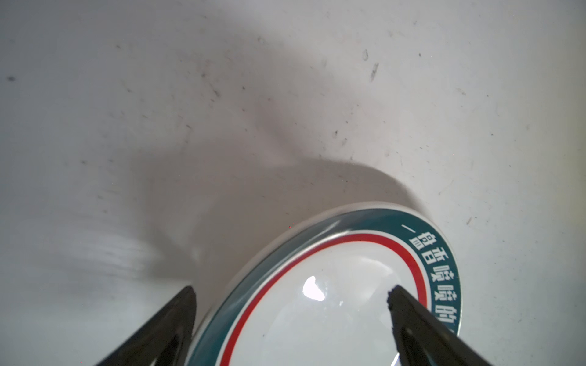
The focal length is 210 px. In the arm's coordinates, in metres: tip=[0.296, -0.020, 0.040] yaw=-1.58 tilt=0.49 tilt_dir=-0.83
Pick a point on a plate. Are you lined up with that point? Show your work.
Plate: at (302, 310)
Where the gripper would land: (278, 277)
Error right in the picture: about 0.017 m
Error up in the picture: about -0.029 m
Picture right, in the arm's axes = (cos(yaw), sin(yaw)) = (cos(-1.58), sin(-1.58)) = (-0.009, -1.000)
Picture up, in the arm's axes = (-sin(yaw), cos(yaw)) = (1.000, -0.009)
Move = error right * picture right + error up * picture up = 0.017 * (-0.009, -1.000) + (-0.029) * (1.000, -0.009) = (-0.029, -0.017) m
New position = tip + move = (0.296, -0.020) + (-0.029, -0.017) = (0.267, -0.037) m
Distance to move = sqrt((-0.029)^2 + (-0.017)^2) = 0.034 m
Lined up (within 0.02 m)? 0.034 >= 0.02, so no
